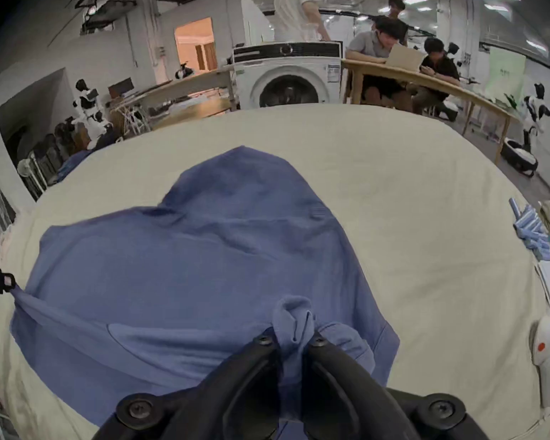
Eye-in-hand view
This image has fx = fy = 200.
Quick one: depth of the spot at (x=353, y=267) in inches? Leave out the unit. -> 6.8
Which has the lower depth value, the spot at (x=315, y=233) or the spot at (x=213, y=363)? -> spot at (x=213, y=363)
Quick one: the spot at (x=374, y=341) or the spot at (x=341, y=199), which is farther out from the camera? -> spot at (x=341, y=199)
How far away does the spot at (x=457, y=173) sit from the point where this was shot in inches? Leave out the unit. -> 12.2
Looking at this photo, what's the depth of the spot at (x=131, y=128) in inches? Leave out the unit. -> 134.1
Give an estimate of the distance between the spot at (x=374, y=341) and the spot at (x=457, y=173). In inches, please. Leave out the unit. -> 16.5
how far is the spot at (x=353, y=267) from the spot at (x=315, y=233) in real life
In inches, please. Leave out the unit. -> 2.2
